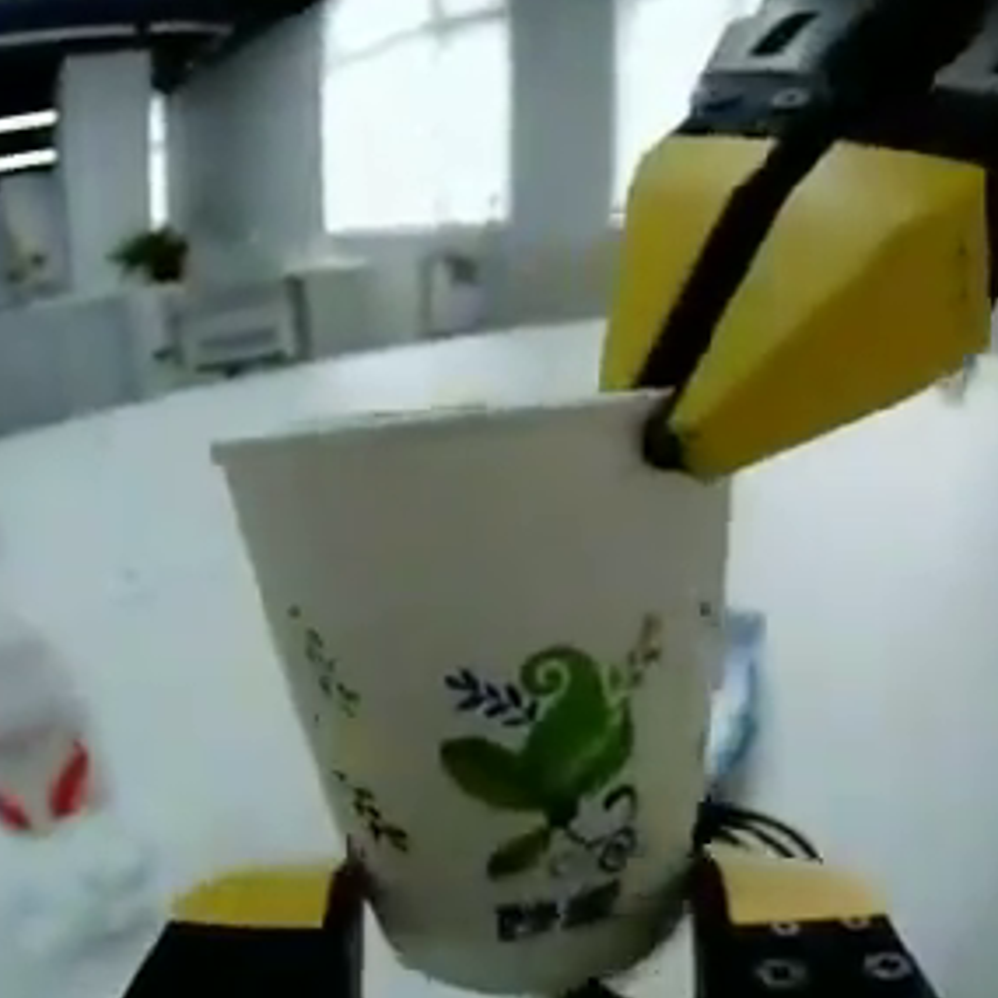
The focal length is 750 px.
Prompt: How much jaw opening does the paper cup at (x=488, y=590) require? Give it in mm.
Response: 53 millimeters

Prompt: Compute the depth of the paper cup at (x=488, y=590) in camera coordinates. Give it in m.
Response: 0.07 meters

